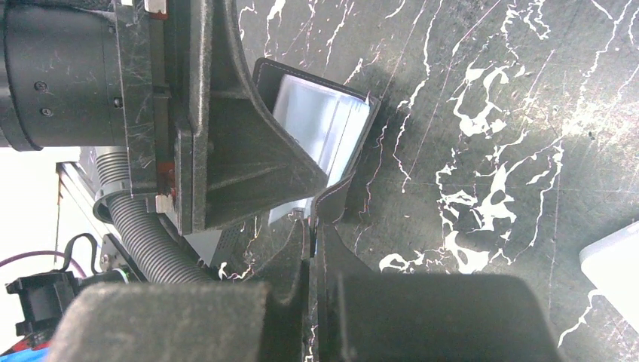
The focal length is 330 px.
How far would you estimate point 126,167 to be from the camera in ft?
1.311

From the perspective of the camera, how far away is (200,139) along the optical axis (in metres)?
0.120

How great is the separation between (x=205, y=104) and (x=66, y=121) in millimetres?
58

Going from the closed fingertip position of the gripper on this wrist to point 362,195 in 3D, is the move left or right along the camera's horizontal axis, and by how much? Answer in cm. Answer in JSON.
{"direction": "right", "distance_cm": 3.3}

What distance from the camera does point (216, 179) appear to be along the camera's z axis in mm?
143

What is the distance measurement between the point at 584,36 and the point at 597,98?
0.032 meters

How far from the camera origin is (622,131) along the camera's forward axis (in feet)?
0.513

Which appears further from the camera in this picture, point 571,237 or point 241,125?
point 571,237

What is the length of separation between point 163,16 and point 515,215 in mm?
197

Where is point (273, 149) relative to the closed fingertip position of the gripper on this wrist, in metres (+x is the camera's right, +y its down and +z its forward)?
(-0.021, -0.036, 0.008)

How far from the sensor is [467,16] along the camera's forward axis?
192 mm

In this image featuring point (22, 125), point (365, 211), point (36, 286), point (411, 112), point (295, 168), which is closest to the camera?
point (22, 125)

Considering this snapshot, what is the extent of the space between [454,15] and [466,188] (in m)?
0.106

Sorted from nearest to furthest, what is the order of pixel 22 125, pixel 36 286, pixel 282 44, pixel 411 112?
pixel 22 125 < pixel 411 112 < pixel 282 44 < pixel 36 286

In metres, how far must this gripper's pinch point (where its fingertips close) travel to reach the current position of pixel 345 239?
0.111

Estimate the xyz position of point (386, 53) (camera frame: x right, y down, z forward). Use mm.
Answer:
(45, -90, 224)

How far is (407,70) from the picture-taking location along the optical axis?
21.6 centimetres

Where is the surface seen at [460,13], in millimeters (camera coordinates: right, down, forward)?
(84, -102, 194)

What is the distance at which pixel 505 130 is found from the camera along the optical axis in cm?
18.6

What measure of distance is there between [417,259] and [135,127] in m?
0.184

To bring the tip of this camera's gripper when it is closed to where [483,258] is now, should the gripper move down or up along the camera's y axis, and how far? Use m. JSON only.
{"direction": "down", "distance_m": 0.026}

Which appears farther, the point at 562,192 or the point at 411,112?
the point at 411,112

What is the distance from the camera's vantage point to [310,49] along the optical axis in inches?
10.26

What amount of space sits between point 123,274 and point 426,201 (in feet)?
1.468

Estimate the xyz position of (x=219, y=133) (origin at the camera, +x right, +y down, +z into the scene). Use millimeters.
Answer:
(-43, -22, 138)

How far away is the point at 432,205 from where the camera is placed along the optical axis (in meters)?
0.214

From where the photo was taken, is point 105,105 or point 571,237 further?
point 571,237
